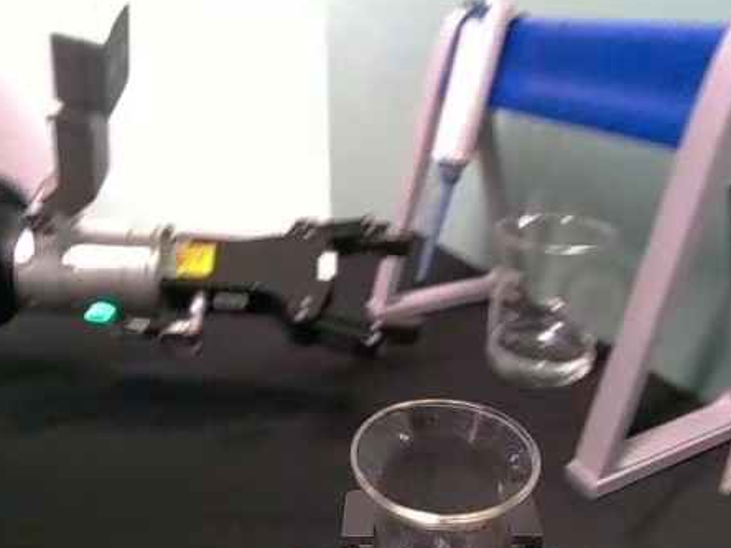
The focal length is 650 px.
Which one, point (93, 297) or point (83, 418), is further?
point (83, 418)

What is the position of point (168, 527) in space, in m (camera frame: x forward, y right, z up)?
(0.365, -0.111, -0.143)

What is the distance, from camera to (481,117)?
1.638 ft

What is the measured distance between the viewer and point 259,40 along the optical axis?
1.005m

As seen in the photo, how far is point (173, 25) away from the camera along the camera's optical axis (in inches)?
37.56

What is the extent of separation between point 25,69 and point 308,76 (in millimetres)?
395

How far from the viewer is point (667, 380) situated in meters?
0.507

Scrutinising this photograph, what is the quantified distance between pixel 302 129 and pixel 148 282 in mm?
752

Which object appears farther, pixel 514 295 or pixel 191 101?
pixel 191 101

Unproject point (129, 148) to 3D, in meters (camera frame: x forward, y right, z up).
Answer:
(0.993, -0.348, 0.184)

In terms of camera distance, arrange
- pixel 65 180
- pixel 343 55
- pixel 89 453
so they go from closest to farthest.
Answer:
pixel 65 180, pixel 89 453, pixel 343 55

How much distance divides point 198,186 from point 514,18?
2.244 feet

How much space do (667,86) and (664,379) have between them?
254mm

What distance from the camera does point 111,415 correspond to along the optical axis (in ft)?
1.542

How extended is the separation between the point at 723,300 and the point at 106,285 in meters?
0.413

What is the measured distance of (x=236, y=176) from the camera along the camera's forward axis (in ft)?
3.513

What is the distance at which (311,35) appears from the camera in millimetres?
1032

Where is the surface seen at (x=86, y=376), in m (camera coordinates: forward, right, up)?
(0.522, -0.220, -0.081)

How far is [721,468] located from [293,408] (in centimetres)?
29.6

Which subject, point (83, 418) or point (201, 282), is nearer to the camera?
point (201, 282)

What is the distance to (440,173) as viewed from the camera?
51.5 centimetres

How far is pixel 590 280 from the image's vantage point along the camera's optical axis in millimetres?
474

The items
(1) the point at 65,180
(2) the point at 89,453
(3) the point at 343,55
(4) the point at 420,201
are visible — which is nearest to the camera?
(1) the point at 65,180
